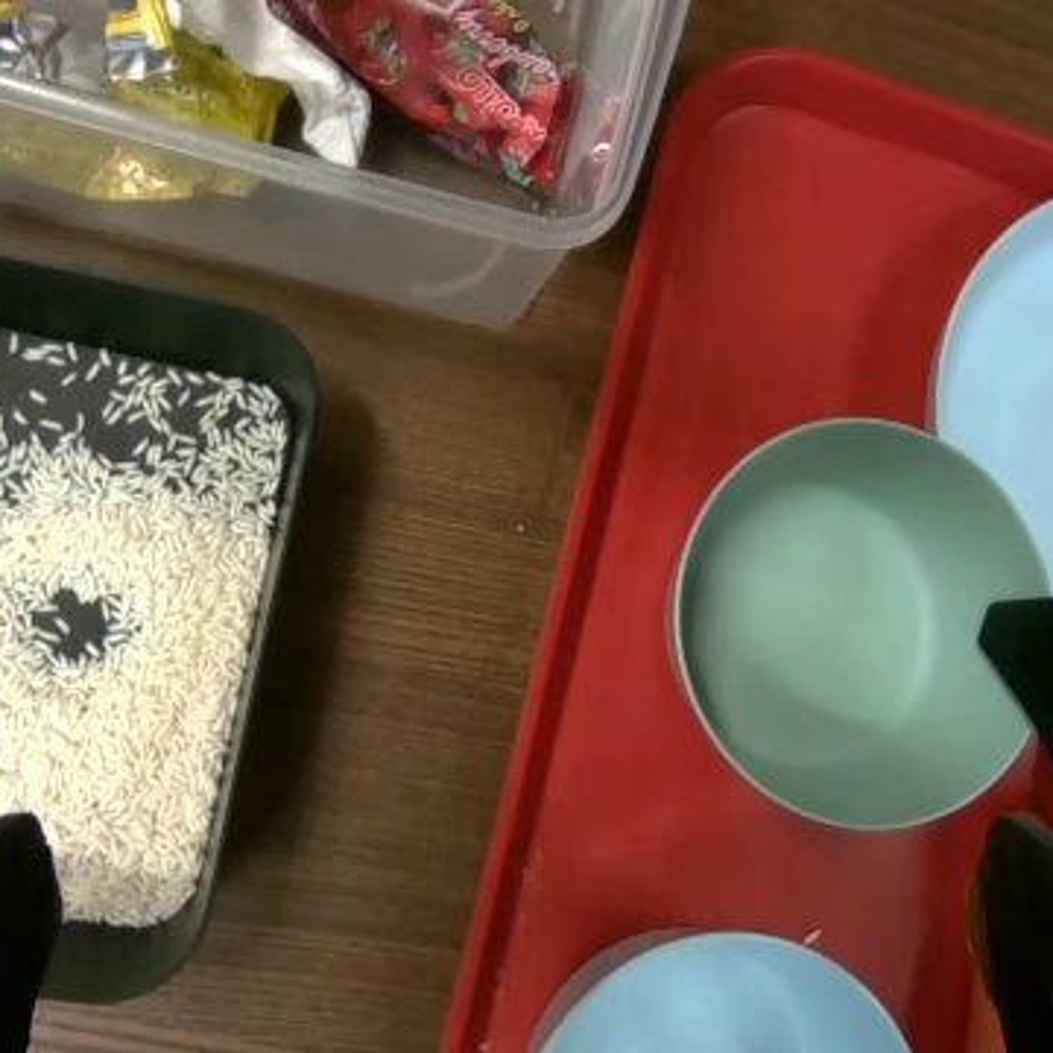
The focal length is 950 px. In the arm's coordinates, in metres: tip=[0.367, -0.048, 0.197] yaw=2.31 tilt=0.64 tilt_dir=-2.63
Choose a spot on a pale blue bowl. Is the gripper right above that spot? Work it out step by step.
Pale blue bowl: pixel (718, 993)
Going straight down, the gripper lands at: (408, 742)
Gap right in the picture ≈ 0.098 m
Gap up in the picture ≈ -0.075 m
Picture right, in the arm's axes = (cos(yaw), sin(yaw)) = (cos(2.31), sin(2.31)) = (-0.674, 0.739)
Picture up, in the arm's axes = (-sin(yaw), cos(yaw)) = (-0.739, -0.674)
Move = gap right × picture right + gap up × picture up = 0.098 × (-0.674, 0.739) + (-0.075) × (-0.739, -0.674) = (-0.011, 0.123) m
New position = tip + move = (0.367, -0.048) + (-0.011, 0.123) = (0.356, 0.075) m
Length of the move = √((-0.011)² + 0.123²) = 0.123 m
Lined up (within 0.02 m)? 0.123 ≥ 0.02, so no
